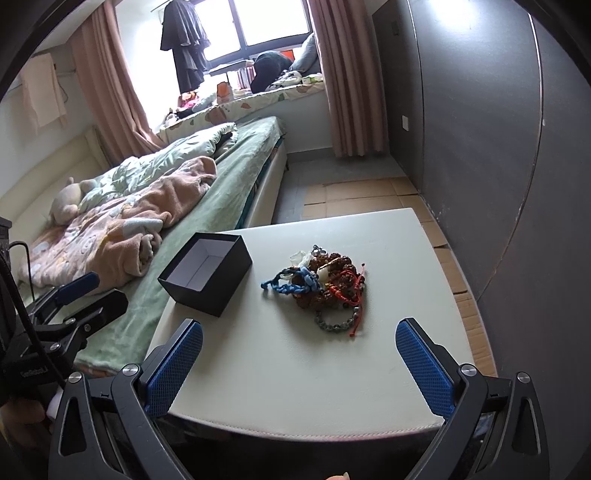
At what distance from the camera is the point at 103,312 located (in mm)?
102

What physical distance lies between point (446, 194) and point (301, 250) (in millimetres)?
808

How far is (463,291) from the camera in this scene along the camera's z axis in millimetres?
658

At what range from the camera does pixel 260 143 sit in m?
1.043

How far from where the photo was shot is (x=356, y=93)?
4.240 ft

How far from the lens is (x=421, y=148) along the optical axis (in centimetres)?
100.5

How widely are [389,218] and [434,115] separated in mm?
764

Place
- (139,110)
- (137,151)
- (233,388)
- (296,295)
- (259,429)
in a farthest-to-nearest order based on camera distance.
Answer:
(137,151) > (139,110) > (296,295) > (233,388) > (259,429)

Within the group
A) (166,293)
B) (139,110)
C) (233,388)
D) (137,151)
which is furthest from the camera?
(137,151)

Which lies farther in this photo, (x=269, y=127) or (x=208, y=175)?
(x=269, y=127)

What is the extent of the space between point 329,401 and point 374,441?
0.065m

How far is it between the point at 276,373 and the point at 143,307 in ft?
0.932

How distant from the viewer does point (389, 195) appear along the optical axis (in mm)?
1208

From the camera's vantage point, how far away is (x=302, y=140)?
171.6 centimetres

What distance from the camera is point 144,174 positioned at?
913mm

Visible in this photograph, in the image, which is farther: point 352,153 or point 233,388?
point 352,153

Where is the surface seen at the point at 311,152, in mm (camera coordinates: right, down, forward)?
(125, -704, 1758)

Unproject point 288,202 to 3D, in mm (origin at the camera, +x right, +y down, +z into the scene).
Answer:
(-44, -225, 1374)

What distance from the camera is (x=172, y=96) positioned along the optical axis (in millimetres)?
1899

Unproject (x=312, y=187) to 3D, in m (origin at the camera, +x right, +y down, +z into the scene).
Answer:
(0.111, -0.340, 1.459)

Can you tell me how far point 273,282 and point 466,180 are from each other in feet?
2.499

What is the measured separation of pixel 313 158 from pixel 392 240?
5.256ft
